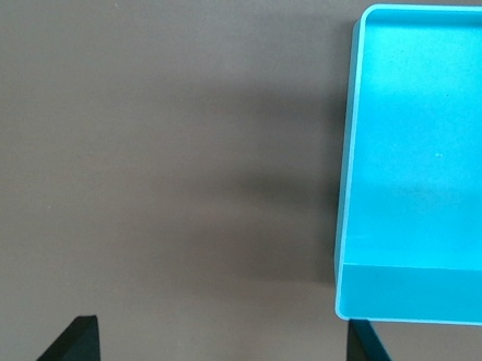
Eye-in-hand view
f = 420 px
1. If I'm the end effector, what's the offset to the blue box located at [472, 184] from my fingertips?
27.3 cm to the right, then 1.0 cm up, then 33.8 cm forward.
